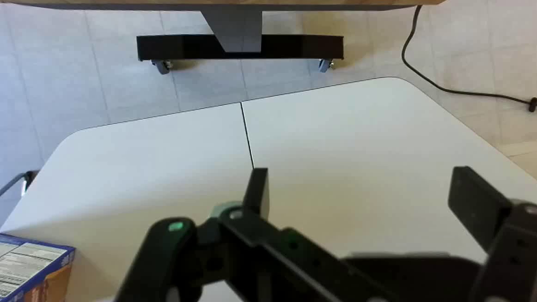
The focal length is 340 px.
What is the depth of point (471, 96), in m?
1.463
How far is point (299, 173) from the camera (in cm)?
48.0
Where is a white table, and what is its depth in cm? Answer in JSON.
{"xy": [397, 145], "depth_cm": 49.0}
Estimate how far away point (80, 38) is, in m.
1.235
